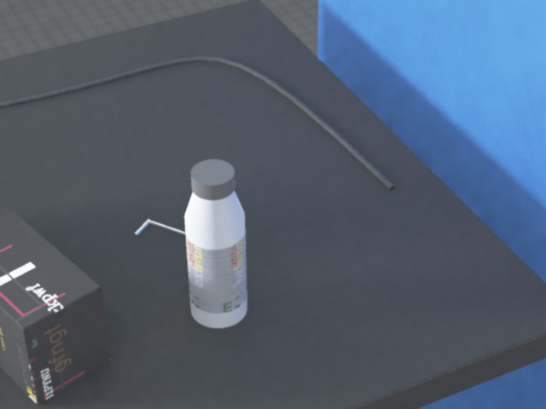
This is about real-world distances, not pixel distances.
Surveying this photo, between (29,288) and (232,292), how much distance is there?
147mm

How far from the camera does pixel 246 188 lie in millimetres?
1002

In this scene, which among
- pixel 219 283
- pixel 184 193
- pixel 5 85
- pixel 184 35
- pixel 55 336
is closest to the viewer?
pixel 55 336

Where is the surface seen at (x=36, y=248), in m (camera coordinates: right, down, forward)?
(-0.167, 0.031, 0.828)

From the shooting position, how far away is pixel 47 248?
0.83 metres

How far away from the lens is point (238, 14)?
124.1 centimetres

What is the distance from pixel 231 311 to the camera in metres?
0.86

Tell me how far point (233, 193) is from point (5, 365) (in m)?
0.20

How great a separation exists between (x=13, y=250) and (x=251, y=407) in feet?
0.66

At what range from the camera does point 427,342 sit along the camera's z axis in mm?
856

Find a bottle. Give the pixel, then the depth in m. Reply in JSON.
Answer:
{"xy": [216, 246], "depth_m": 0.820}

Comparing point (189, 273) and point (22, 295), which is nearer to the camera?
point (22, 295)

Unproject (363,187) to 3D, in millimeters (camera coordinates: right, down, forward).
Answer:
(78, -15, 1003)

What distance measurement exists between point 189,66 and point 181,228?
0.25 m

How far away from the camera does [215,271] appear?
32.83 inches

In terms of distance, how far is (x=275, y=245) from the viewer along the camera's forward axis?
943mm

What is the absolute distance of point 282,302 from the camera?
0.89 m

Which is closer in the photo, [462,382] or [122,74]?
[462,382]
